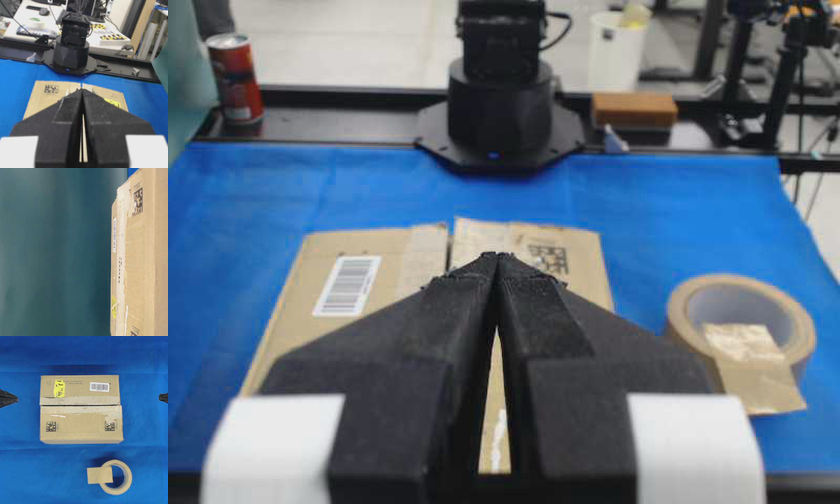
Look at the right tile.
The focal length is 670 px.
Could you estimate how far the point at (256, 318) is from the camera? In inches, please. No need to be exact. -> about 16 inches
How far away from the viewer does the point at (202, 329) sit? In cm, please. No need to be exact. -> about 40 centimeters
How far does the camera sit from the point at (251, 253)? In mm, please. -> about 473 millimeters
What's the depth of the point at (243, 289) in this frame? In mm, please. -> about 436 millimeters
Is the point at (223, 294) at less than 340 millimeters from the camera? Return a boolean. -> false
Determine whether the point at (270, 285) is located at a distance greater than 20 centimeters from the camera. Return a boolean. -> true
